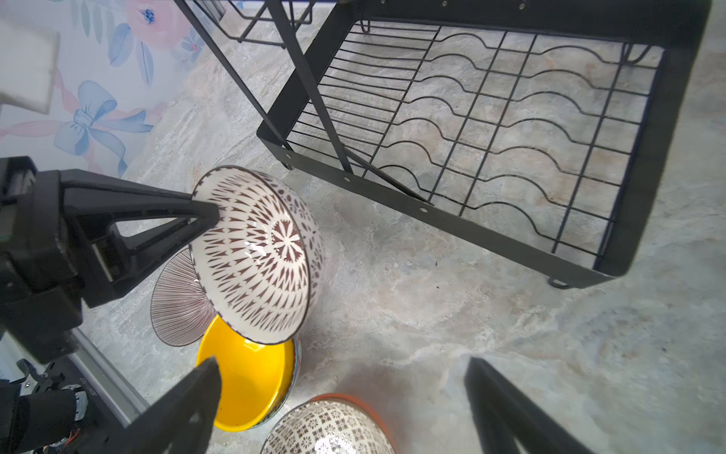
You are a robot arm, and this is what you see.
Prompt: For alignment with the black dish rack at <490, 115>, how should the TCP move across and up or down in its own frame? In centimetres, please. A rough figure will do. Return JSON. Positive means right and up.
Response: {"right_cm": 19, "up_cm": 6}

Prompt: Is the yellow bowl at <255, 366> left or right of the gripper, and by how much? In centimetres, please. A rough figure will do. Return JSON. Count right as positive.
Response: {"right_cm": -9}

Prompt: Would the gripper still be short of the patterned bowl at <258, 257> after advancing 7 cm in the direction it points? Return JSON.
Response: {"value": true}

